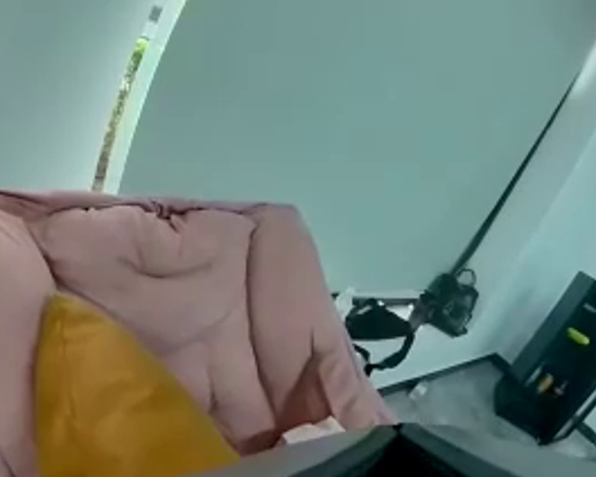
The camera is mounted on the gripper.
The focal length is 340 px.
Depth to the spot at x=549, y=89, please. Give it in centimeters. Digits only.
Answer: 132.3
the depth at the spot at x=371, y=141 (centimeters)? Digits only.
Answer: 101.5
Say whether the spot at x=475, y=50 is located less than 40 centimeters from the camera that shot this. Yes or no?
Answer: no
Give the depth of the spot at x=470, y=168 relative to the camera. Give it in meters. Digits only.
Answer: 1.345
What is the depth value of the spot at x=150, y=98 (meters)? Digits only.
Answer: 0.676
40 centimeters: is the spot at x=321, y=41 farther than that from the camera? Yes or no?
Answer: yes
